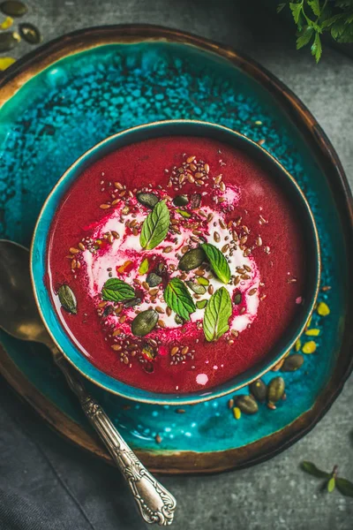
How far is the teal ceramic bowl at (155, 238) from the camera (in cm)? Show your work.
Endpoints: (30, 262), (321, 262)
Physical size: about 16.1 cm
Size in pixels = 321 - 30 = 291 px
Focal length: about 850 px
Distance from the camera = focal length * physical size / size in pixels = 850 * 16.1 / 291 = 47.0 cm
